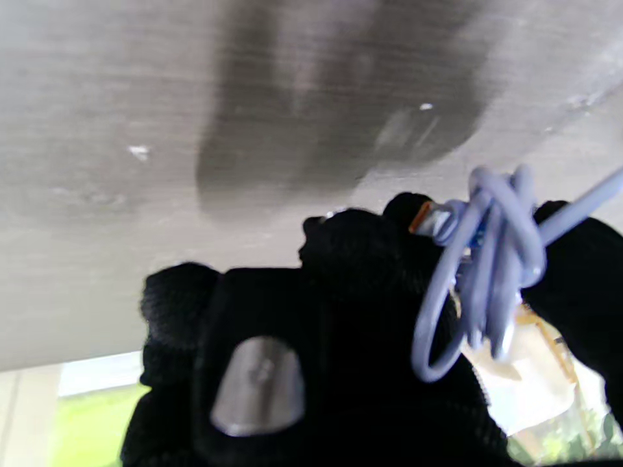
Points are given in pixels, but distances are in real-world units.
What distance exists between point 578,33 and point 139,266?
0.516 ft

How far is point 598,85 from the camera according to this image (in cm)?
8.8

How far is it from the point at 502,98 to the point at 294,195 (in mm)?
64

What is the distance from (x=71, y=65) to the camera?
58 millimetres

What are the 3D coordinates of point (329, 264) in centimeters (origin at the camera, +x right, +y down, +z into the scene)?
(0.4, 0.6, 7.0)

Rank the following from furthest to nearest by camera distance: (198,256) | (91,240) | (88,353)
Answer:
(88,353)
(198,256)
(91,240)

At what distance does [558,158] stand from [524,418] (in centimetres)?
56.2

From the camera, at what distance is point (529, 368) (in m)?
0.571

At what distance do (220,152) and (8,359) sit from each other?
336 millimetres

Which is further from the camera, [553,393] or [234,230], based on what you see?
[553,393]

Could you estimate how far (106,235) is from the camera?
0.117 meters

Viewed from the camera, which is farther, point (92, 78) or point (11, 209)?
point (11, 209)

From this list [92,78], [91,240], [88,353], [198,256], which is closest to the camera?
[92,78]

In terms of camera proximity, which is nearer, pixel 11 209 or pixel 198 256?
pixel 11 209

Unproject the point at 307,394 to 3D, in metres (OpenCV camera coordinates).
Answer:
(-0.001, 0.025, 0.055)

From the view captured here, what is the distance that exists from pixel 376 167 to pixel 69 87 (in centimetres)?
7.7

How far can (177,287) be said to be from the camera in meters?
0.074

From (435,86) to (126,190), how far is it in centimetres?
8.1

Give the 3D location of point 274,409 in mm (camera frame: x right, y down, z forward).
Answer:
(-5, 26, 53)

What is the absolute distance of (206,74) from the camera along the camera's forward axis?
0.212 feet

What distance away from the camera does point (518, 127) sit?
10.0 cm

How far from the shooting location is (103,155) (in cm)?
8.1

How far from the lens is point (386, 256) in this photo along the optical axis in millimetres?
70
